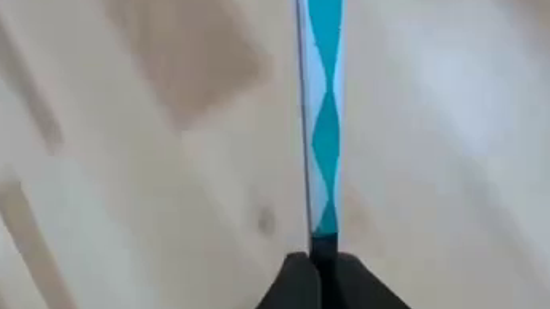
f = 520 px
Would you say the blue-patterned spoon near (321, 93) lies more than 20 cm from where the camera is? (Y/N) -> N
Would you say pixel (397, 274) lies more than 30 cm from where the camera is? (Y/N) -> N
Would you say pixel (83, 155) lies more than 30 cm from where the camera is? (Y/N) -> N
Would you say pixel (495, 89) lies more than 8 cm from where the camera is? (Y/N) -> Y
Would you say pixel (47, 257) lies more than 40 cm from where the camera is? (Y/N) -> N
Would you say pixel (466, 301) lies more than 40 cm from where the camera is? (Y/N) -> N
